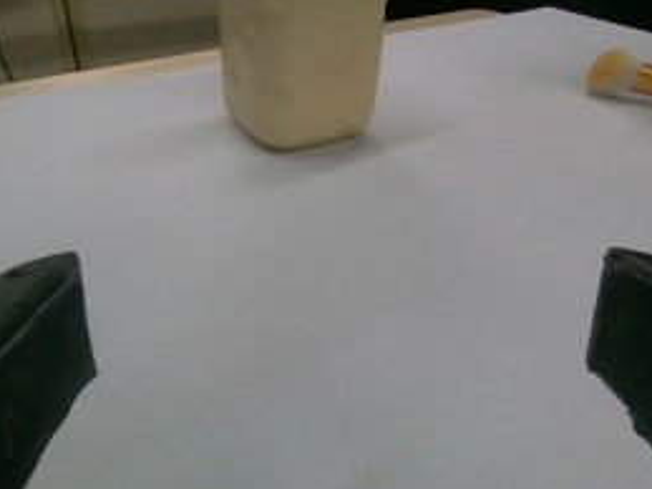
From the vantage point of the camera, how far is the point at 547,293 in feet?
0.796

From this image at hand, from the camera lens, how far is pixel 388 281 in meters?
0.242

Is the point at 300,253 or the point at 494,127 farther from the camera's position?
the point at 494,127

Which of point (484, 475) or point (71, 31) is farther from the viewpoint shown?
point (71, 31)

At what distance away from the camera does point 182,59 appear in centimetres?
53.1

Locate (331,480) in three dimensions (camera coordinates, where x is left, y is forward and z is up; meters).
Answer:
(-0.001, 0.164, -0.070)

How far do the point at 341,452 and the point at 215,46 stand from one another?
5.421 ft

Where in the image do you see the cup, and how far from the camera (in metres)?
[300, 49], 0.293 metres

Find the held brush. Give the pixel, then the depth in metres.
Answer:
[635, 74], 0.429 metres

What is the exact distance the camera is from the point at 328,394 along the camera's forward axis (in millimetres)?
190

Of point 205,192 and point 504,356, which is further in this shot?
point 205,192

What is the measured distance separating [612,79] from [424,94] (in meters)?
0.146

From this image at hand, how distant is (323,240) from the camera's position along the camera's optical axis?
26.3 centimetres

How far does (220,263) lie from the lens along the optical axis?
243 millimetres

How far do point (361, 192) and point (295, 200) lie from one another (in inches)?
1.47

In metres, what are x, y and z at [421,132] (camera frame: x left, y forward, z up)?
(-0.063, 0.370, 0.075)

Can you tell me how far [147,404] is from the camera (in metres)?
0.180

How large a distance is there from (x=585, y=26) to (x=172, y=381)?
2.044 feet

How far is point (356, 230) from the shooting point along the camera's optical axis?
0.891ft
